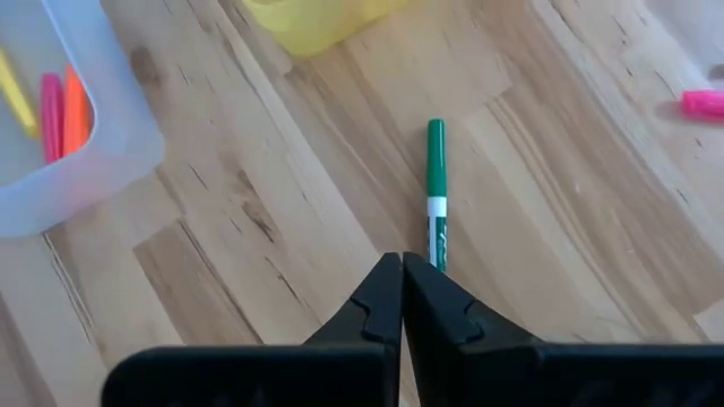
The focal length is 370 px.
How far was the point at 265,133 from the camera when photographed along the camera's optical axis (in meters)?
0.234

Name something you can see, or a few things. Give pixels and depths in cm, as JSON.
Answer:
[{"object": "green-capped white marker", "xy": [436, 182], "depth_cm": 21.4}]

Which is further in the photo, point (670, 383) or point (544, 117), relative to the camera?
point (544, 117)

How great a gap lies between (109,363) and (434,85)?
0.268 m

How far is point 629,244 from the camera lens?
0.703 ft

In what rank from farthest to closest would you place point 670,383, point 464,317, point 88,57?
1. point 88,57
2. point 464,317
3. point 670,383

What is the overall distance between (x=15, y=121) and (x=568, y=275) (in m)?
0.368

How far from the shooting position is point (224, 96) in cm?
23.8

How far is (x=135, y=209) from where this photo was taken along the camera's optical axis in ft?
0.769

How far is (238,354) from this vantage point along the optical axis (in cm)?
3.5

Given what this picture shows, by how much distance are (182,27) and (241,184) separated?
0.380ft

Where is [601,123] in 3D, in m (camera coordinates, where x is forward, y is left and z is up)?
(0.221, -0.143, 0.049)

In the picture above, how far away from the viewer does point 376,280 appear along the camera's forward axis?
83 millimetres

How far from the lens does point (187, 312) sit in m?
0.226

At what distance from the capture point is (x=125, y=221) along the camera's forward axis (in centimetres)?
23.4

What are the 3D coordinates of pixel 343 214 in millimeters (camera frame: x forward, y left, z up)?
(226, 15, -6)

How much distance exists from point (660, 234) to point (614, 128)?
6.8cm
